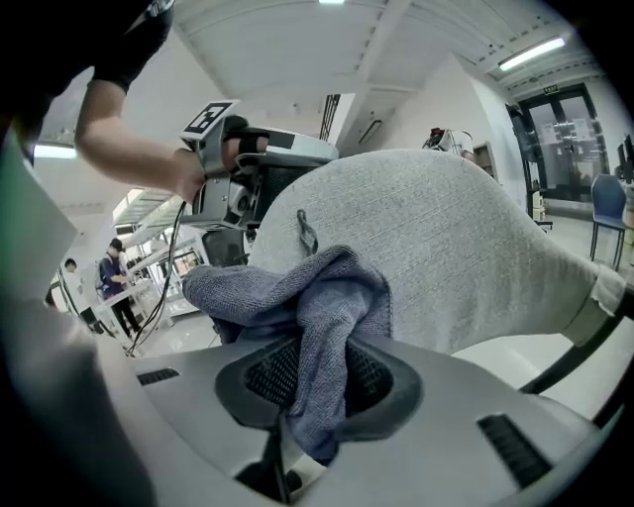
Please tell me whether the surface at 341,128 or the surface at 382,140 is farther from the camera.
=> surface at 382,140
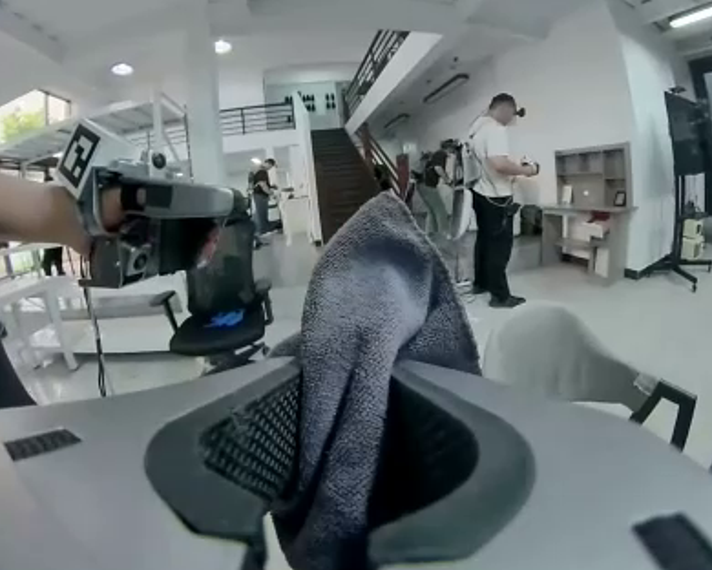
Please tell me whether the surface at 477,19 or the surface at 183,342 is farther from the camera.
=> surface at 477,19
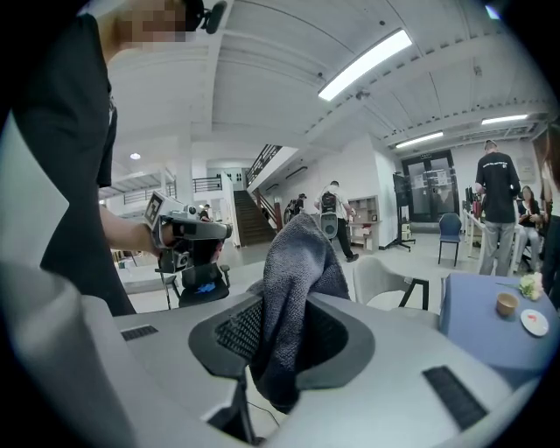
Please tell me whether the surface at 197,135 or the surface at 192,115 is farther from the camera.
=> surface at 197,135
